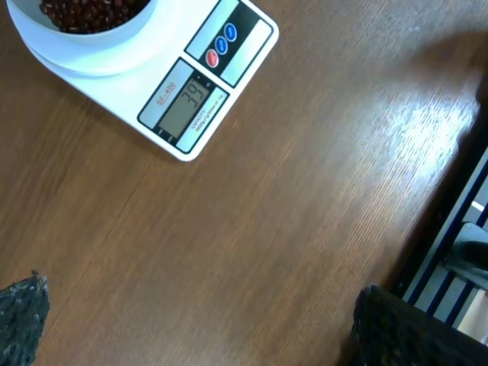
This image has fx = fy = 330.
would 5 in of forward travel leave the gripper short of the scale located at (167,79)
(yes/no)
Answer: Yes.
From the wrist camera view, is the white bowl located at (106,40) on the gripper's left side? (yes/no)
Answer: Yes.
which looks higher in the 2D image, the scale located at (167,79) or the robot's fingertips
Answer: The scale located at (167,79).
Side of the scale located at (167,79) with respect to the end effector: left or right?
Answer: left
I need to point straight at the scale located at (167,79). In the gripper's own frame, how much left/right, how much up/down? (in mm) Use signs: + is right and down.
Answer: -35, -27
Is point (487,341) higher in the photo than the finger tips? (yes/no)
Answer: No.
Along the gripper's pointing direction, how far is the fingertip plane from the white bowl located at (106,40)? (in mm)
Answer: 193
